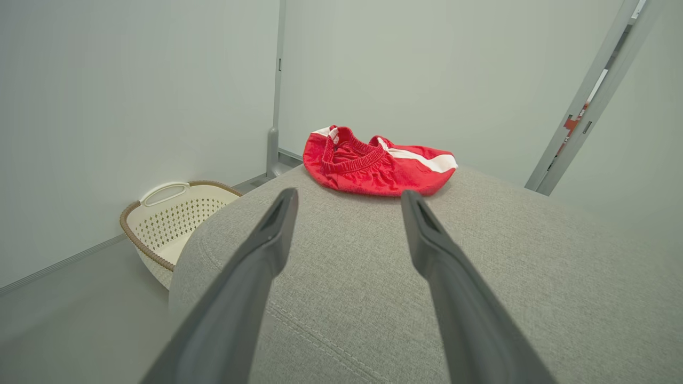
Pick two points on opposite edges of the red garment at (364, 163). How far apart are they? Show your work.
Physical span ≈ 22.0 cm
Edge pixels: (305, 149), (444, 183)
Span in the image = √((444 - 305)² + (183 - 149)²) = 143 px
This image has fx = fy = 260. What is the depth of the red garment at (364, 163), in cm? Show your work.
Distance from the camera = focal length × physical span / span in the image = 260 × 22.0 / 143 = 40.0 cm
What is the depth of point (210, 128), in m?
0.67
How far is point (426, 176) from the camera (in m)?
0.39
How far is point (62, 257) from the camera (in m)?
0.48
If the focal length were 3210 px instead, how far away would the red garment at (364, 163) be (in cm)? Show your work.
Distance from the camera = focal length × physical span / span in the image = 3210 × 22.0 / 143 = 493.8 cm
